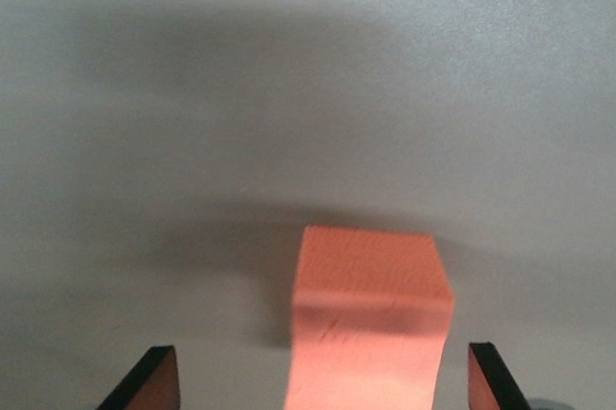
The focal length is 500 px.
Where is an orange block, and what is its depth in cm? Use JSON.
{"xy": [372, 299], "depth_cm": 17.4}
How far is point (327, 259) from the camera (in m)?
0.197
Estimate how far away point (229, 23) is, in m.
0.202
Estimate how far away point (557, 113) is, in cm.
21.5
